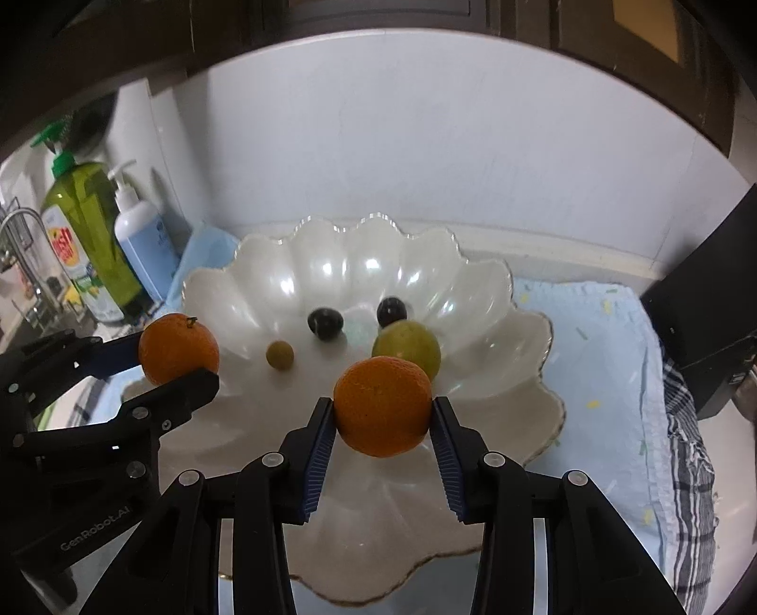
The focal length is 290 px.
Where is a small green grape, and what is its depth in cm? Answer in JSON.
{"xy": [279, 354], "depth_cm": 21.4}
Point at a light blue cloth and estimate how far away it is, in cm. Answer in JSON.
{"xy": [601, 360], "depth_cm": 21.3}
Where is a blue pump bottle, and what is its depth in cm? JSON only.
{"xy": [140, 237], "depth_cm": 22.6}
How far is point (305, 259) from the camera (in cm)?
26.6
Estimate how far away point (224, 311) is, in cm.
23.5
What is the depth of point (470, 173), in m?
0.23
